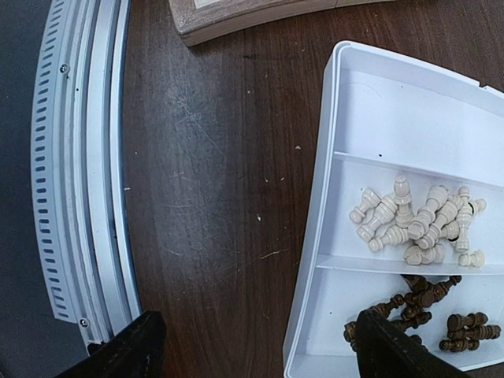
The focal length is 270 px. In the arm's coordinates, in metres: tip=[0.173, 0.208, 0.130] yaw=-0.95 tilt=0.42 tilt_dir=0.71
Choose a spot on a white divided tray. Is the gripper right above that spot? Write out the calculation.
White divided tray: at (402, 114)
Spot straight below the gripper: (265, 254)
Offset right in the picture ≈ 0.121 m
Offset up in the picture ≈ 0.115 m
Picture right, in the arm's axes = (cos(yaw), sin(yaw)) = (cos(-0.95), sin(-0.95)) = (0.582, -0.813)
Picture up, in the arm's axes = (-sin(yaw), cos(yaw)) = (0.813, 0.582)
Move = offset right * picture right + offset up * picture up = 0.121 * (0.582, -0.813) + 0.115 * (0.813, 0.582) = (0.164, -0.031) m
New position = tip + move = (0.173, 0.208) + (0.164, -0.031) = (0.337, 0.177) m
Length of the move = sqrt(0.164^2 + (-0.031)^2) = 0.167 m
Lined up (within 0.02 m)? 0.167 >= 0.02, so no
